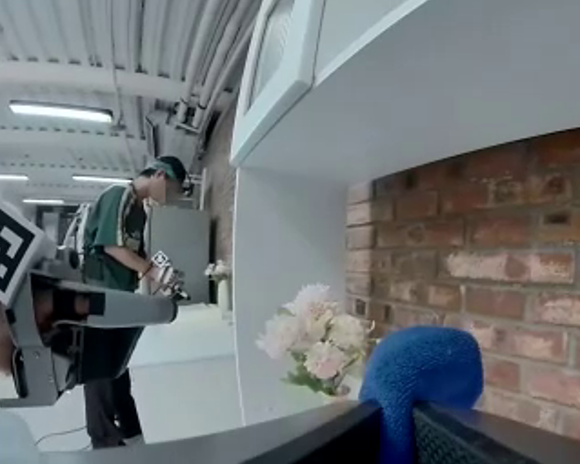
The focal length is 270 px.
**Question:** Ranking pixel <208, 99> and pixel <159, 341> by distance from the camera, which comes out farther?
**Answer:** pixel <208, 99>

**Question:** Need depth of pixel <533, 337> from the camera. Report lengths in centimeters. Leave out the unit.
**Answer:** 27.0

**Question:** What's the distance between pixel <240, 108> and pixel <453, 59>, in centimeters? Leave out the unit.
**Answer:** 40.4

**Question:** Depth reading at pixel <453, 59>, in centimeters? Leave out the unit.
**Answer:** 18.7

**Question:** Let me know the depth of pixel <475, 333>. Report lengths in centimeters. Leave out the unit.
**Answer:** 36.2

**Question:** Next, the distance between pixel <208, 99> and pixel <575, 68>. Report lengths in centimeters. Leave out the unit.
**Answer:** 281.9

